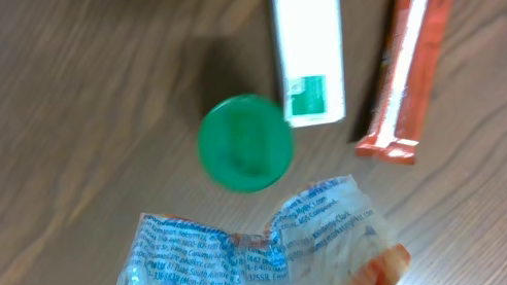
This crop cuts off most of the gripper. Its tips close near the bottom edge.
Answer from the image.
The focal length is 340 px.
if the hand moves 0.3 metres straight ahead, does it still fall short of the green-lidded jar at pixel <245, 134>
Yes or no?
no
